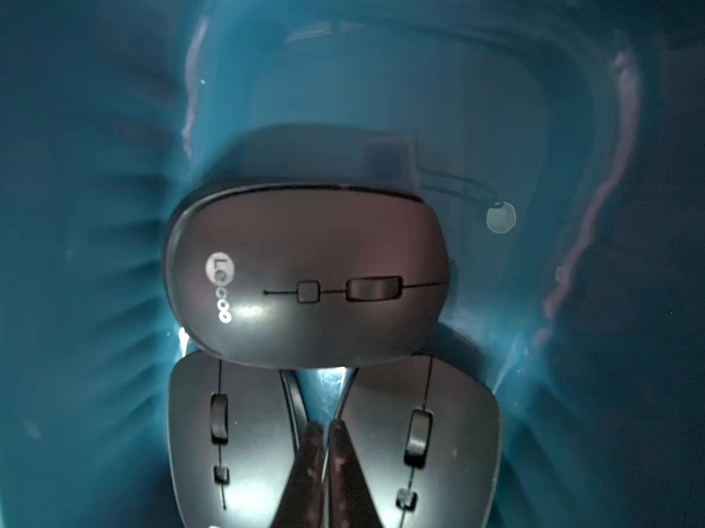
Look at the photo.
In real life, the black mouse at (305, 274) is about 3.5 inches long.
